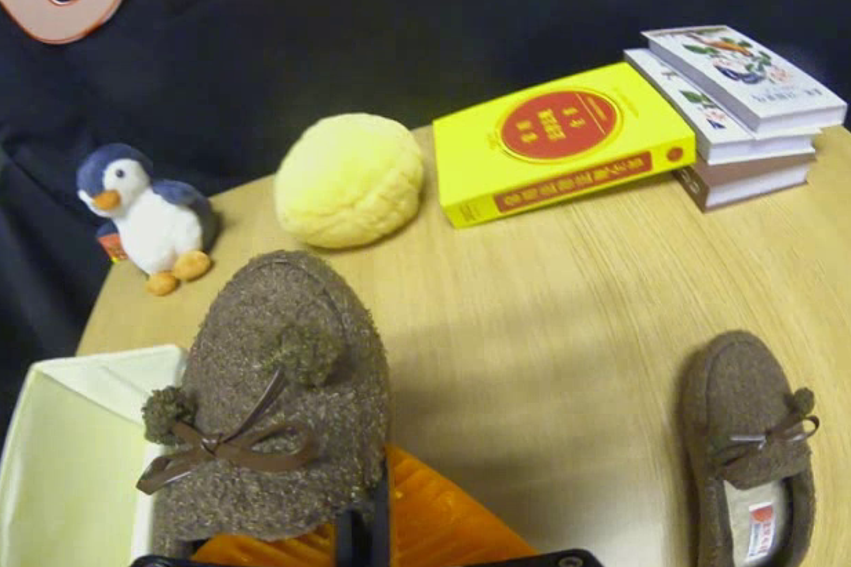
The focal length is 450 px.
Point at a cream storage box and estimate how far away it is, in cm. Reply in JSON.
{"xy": [65, 483], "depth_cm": 28.1}
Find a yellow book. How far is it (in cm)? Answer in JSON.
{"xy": [559, 141], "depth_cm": 42.1}
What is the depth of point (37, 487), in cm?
25.2
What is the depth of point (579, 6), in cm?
47.2
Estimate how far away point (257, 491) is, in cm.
9.7
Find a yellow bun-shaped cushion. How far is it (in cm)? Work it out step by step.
Location: (349, 180)
Edge pixels: (272, 189), (427, 174)
Apparent size = sqrt((427 - 272)^2 + (189 - 174)^2) = 156 px
Physical size: about 16.4 cm
Distance from the camera = focal length * physical size / apparent size = 450 * 16.4 / 156 = 47.3 cm
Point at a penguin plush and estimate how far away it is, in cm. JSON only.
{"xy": [148, 218], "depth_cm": 53.3}
